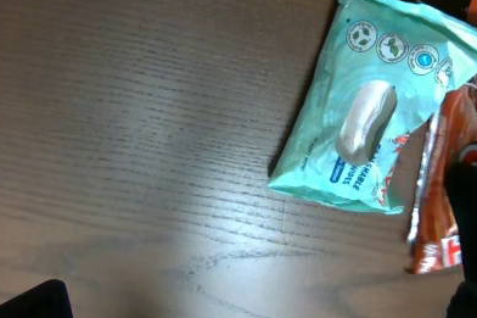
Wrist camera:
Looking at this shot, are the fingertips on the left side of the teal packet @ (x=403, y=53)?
yes
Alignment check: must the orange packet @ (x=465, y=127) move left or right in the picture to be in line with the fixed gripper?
left
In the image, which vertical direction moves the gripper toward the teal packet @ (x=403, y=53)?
up
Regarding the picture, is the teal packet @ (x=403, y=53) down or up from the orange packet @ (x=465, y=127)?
up
